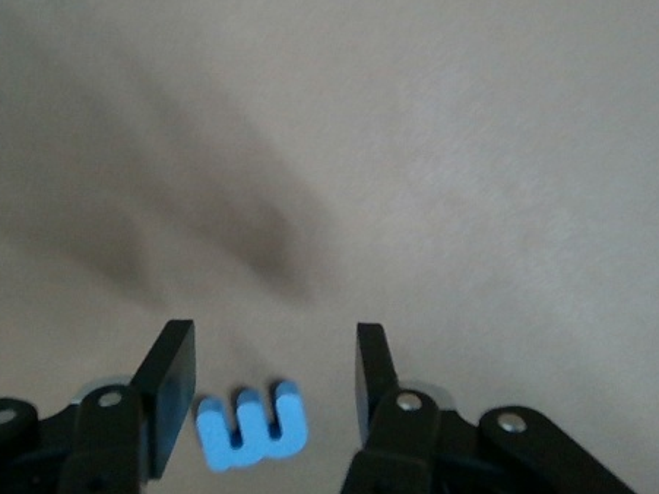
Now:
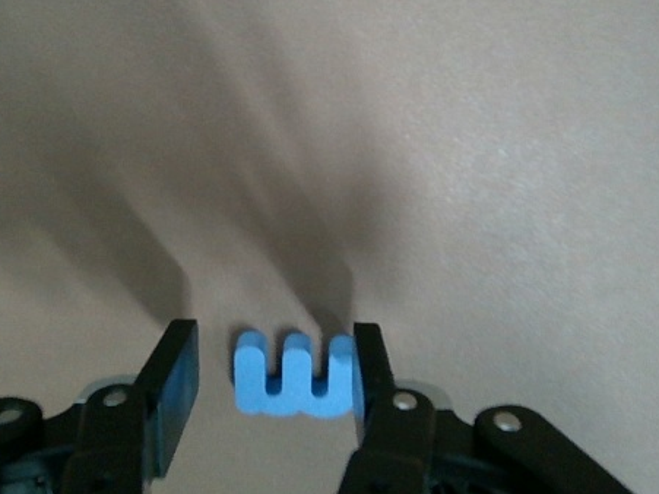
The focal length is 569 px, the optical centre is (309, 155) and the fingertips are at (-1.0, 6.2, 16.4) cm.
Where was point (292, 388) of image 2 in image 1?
[252, 437]
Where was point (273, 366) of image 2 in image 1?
[232, 422]
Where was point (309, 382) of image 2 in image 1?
[265, 429]
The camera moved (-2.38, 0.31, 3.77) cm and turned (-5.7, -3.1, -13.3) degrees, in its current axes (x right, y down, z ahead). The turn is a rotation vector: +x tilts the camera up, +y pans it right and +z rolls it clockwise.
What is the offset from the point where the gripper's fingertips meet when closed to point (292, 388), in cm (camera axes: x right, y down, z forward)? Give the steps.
Same point in image 1: (252, 437)
Lens distortion: small
Without the rotation = (252, 437) rotated by (5.7, 3.1, 13.3) degrees = (231, 353)
Disparity in x = 231 − 292 = -61 px
Pixels from centre = 231 − 309 = -78 px
Depth = (focal length × move right − pixels from centre × move ahead) / disparity = (569 × (-2.38) − (-78) × 3.77) / (-61) = (-1354.22 − (-294.06)) / (-61) = -1060.16 / (-61) = 17.4 cm
Right of the camera = (x − centre x) × depth / focal length = (292 − 309) × 17.4 / 569 = -0.5 cm
Down from the camera = (y − centre y) × depth / focal length = (388 − 155) × 17.4 / 569 = 7.1 cm
Offset = (right, down, depth) − fingertips = (-0.5, 7.1, 17.4) − (-1.0, 6.2, 16.4) = (0.5, 0.9, 1.0) cm
If I closed now, would that point be between the fingertips? maybe
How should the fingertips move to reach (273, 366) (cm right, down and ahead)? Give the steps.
Same point in image 1: (232, 422)
Lens distortion: small
Without the rotation = (232, 422) rotated by (5.7, 3.1, 13.3) degrees = (215, 335)
Disparity in x = 215 − 273 = -58 px
Pixels from centre = 215 − 309 = -94 px
Depth = (focal length × move right − pixels from centre × move ahead) / disparity = (569 × (-2.38) − (-94) × 3.77) / (-58) = (-1354.22 − (-354.38)) / (-58) = -999.84 / (-58) = 17.2 cm
Right of the camera = (x − centre x) × depth / focal length = (273 − 309) × 17.2 / 569 = -1.1 cm
Down from the camera = (y − centre y) × depth / focal length = (366 − 155) × 17.2 / 569 = 6.4 cm
Offset = (right, down, depth) − fingertips = (-1.1, 6.4, 17.2) − (-1.0, 6.2, 16.4) = (-0.1, 0.2, 0.8) cm
If I closed now, would that point be between the fingertips? maybe
